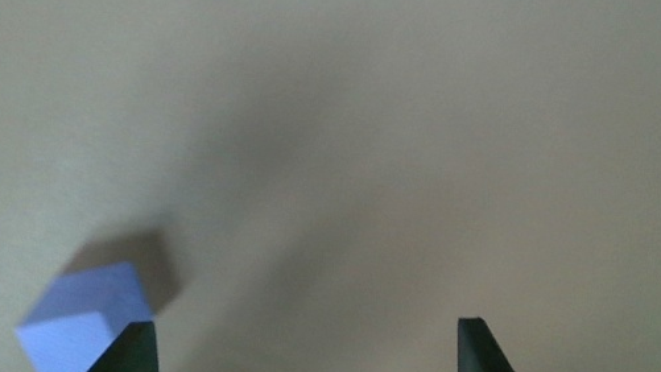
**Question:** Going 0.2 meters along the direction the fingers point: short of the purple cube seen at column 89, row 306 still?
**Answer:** nope

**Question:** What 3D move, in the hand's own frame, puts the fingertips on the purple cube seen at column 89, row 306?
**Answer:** Move the gripper 158 millimeters to the left, 74 millimeters down and 172 millimeters forward.

